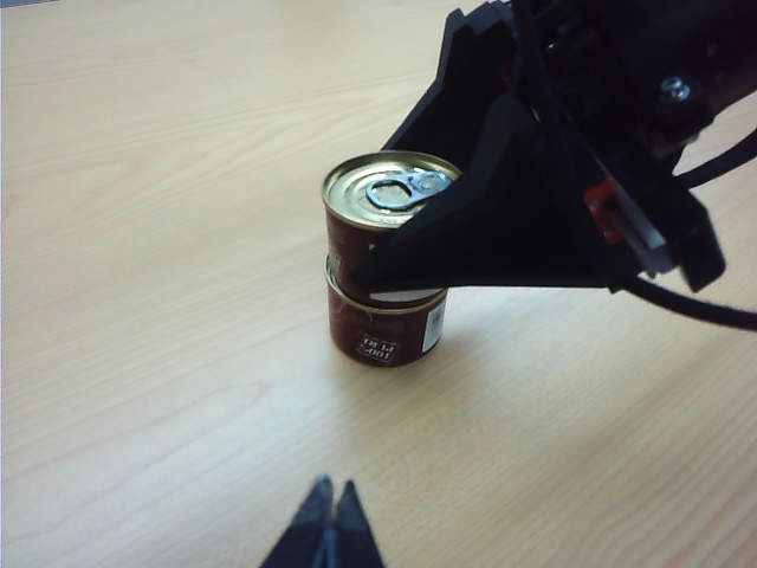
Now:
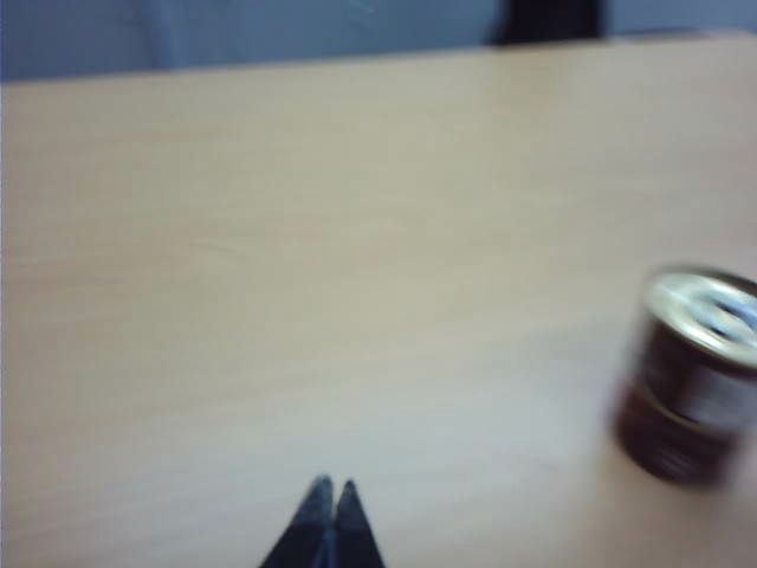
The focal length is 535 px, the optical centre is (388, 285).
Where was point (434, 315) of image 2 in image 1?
[148, 262]
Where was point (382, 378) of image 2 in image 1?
[81, 345]
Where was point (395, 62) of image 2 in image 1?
out of view
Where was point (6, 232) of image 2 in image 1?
out of view
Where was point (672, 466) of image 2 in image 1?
[378, 354]
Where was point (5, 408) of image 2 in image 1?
out of view
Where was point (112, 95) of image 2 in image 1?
out of view
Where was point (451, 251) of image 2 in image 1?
[170, 190]
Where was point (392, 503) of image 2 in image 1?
[87, 478]
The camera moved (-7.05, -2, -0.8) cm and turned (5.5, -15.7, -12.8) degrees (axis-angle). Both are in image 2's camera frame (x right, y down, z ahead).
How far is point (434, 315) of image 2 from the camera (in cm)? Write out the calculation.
In image 1: (148, 262)
Lens distortion: small
Without the rotation = (148, 262) rotated by (-5.5, 15.7, 12.8) degrees = (312, 280)
Shift in x = 312 − 434 = -122 px
Pixels from centre = 312 − 388 = -76 px
Depth = (focal length × move right − pixels from centre × move ahead) ÷ shift = (535 × (-7.05) − (-76) × (-0.8)) ÷ (-122) = (-3771.75 − 60.8) ÷ (-122) = -3832.55 ÷ (-122) = 31.4 cm
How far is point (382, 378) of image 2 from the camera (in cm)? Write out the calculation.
In image 1: (81, 345)
Lens distortion: small
Without the rotation = (81, 345) rotated by (-5.5, 15.7, 12.8) degrees = (240, 340)
Shift in x = 240 − 382 = -142 px
Pixels from centre = 240 − 388 = -148 px
Depth = (focal length × move right − pixels from centre × move ahead) ÷ shift = (535 × (-7.05) − (-148) × (-0.8)) ÷ (-142) = (-3771.75 − 118.4) ÷ (-142) = -3890.15 ÷ (-142) = 27.4 cm
